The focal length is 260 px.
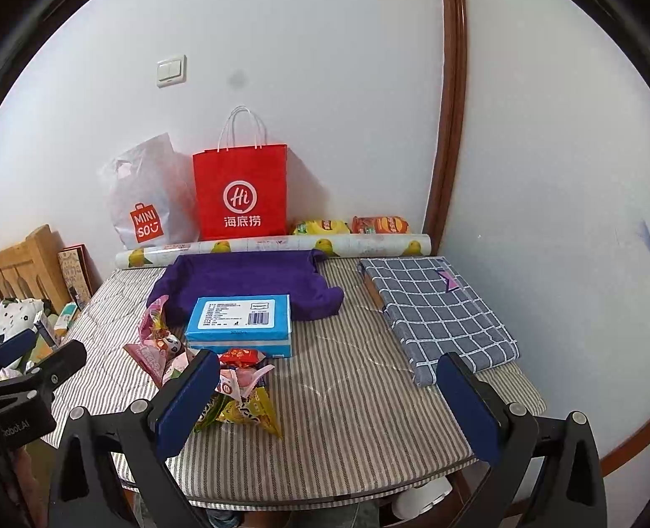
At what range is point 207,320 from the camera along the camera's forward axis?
34.4 cm

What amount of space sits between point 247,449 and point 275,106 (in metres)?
0.719

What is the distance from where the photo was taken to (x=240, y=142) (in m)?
0.615

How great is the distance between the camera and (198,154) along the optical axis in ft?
1.701

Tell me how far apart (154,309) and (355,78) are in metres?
0.709

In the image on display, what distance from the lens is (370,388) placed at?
1.049ft

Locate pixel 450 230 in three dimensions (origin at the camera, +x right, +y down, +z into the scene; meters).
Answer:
(0.397, -0.110, 0.743)

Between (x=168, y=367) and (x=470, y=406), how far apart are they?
36.8 cm

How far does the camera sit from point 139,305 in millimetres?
445

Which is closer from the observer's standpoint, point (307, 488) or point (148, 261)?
point (307, 488)

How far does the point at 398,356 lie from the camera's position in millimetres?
372

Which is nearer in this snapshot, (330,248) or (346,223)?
(330,248)

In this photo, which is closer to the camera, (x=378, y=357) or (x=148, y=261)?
(x=378, y=357)

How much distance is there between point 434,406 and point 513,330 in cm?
35.8

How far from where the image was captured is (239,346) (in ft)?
1.117

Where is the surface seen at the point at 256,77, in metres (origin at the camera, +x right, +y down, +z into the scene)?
(-0.178, -0.489, 0.525)

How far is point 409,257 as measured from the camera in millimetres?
607

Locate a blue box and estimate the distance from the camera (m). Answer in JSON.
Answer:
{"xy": [242, 318], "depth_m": 0.352}
